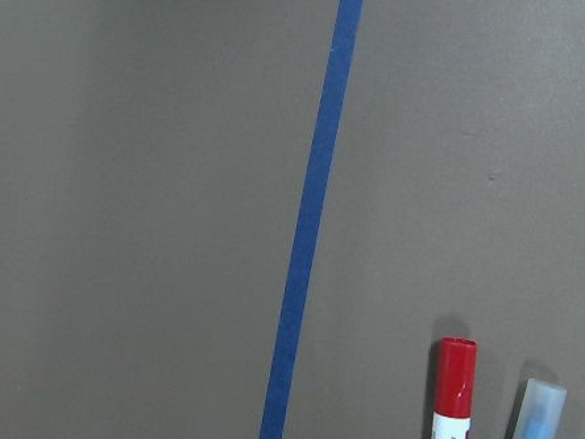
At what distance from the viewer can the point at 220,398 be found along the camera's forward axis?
0.271m

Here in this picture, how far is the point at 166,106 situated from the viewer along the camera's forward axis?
27.9 cm

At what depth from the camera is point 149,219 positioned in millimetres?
278

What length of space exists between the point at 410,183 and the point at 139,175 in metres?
0.123

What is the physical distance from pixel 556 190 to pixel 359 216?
0.279ft

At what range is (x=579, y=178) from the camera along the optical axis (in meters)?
0.257

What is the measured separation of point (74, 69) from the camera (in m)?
0.285

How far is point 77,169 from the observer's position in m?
0.283

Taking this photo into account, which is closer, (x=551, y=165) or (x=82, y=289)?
(x=551, y=165)

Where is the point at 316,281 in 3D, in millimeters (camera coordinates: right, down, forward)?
(11, 27, 268)

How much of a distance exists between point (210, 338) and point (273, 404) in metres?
0.041

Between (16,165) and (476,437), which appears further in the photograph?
(16,165)

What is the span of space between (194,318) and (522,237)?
14.8 cm

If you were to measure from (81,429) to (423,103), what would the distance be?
0.213 meters

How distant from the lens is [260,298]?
271mm

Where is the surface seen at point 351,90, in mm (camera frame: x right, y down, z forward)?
(26, -57, 270)

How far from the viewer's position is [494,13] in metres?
0.264

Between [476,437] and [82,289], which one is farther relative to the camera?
[82,289]

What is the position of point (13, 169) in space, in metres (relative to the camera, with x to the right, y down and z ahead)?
(-0.130, -0.023, 0.287)

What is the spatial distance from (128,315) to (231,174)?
0.261ft

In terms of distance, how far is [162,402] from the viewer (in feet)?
0.899
